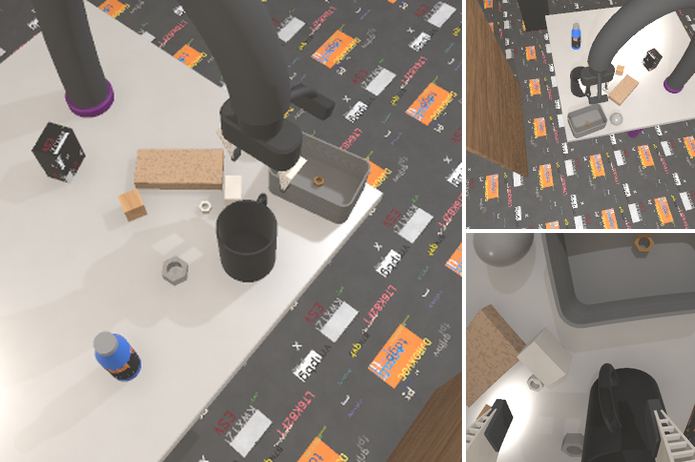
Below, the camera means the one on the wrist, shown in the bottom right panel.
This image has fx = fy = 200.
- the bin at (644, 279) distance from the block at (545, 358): 0.121 metres
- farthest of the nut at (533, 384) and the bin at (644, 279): the nut
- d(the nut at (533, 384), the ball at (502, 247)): 0.169 metres
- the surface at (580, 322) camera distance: 0.147 metres
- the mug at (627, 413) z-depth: 0.161 metres
